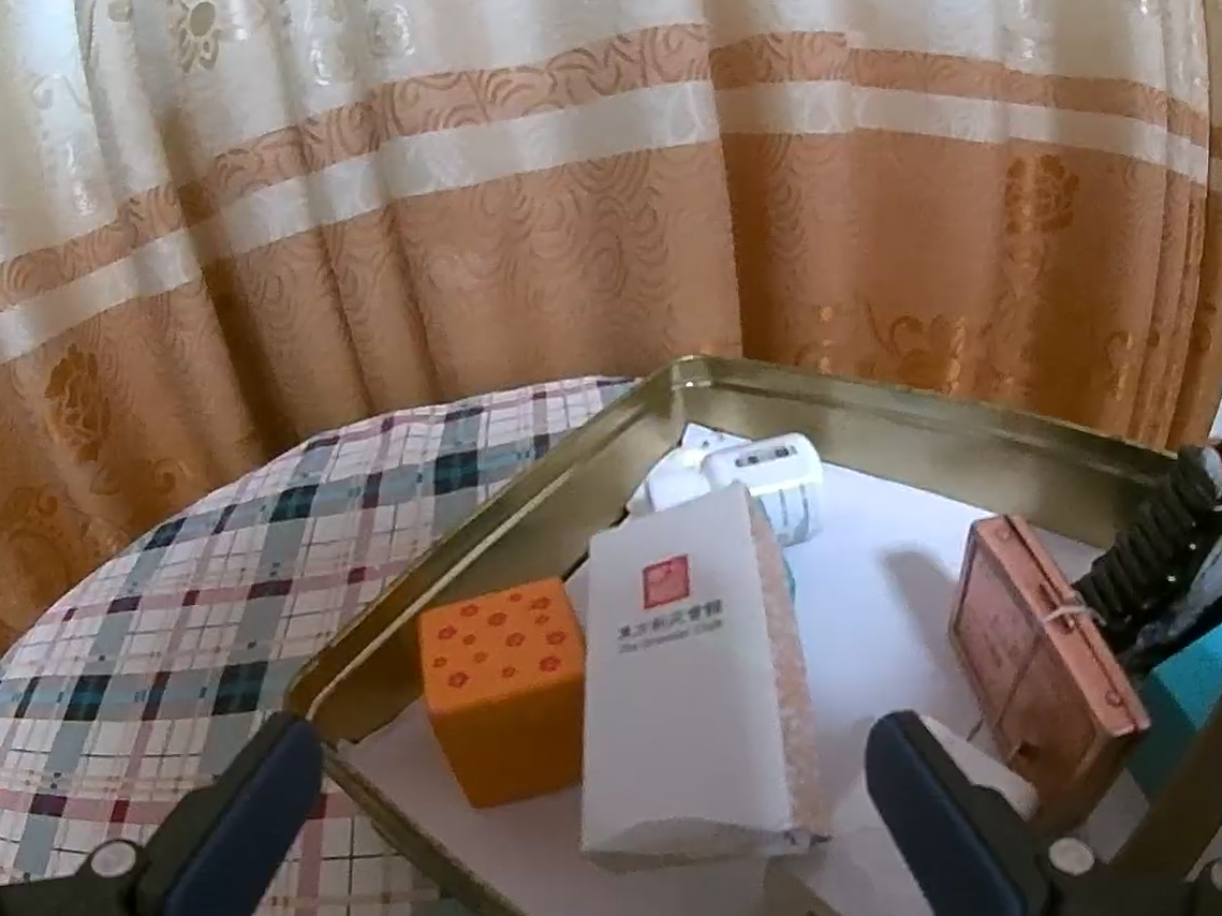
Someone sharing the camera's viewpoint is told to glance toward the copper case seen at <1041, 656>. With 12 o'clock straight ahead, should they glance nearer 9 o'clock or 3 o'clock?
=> 3 o'clock.
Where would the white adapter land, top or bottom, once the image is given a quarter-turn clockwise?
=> Bottom.
